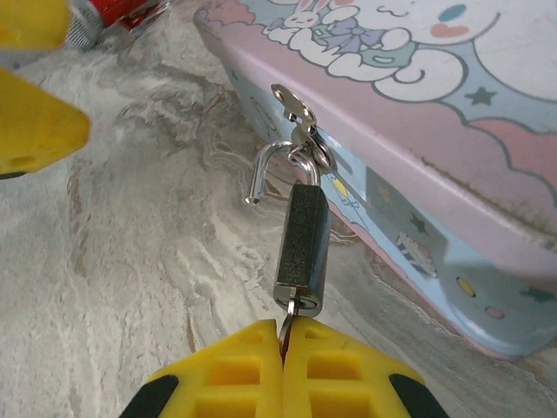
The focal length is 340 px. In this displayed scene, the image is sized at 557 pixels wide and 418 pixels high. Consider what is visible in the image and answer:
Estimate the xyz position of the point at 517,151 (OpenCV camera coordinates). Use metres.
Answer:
(0.044, -0.011, 0.062)

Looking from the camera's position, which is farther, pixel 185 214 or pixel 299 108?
pixel 185 214

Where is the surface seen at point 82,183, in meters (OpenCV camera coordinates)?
(-0.141, -0.019, 0.241)

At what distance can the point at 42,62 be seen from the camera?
1.448ft

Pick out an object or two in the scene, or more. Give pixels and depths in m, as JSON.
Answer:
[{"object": "padlock", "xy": [302, 248], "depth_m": 0.085}, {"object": "pale blue tin", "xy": [418, 131], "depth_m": 0.073}, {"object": "thin key", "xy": [291, 313], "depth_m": 0.090}]

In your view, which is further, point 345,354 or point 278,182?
point 278,182

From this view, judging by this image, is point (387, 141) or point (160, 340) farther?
point (160, 340)

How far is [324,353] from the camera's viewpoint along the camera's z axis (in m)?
0.072

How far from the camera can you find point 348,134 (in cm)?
8.7

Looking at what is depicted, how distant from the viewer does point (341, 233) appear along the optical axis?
150mm

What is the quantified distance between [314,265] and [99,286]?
142 mm

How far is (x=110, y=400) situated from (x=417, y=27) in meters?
0.174

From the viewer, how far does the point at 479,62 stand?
7.8 centimetres

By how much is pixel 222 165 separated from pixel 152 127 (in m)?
0.088

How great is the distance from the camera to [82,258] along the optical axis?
19.5cm

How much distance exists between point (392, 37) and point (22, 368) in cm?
21.1

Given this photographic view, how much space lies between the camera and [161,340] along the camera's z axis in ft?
0.483

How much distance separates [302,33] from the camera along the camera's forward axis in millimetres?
113
